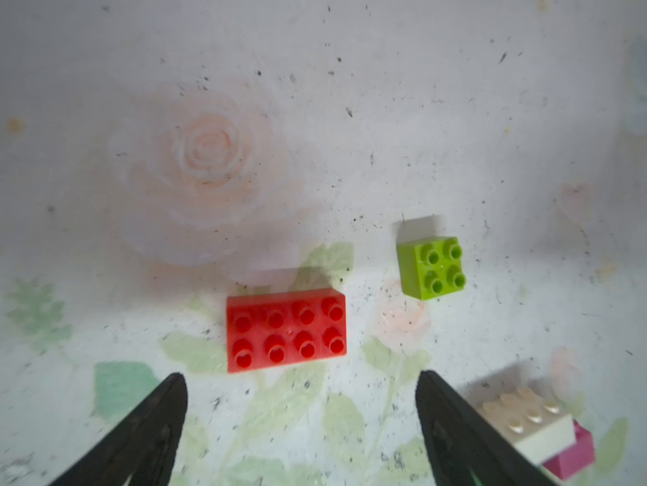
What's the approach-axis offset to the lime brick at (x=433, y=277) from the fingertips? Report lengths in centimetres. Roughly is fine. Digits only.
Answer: 7
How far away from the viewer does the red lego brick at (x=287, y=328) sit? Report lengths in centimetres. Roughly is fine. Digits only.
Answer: 14
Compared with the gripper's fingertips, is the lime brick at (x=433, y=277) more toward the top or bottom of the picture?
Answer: top
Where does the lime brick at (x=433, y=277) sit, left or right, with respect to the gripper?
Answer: right
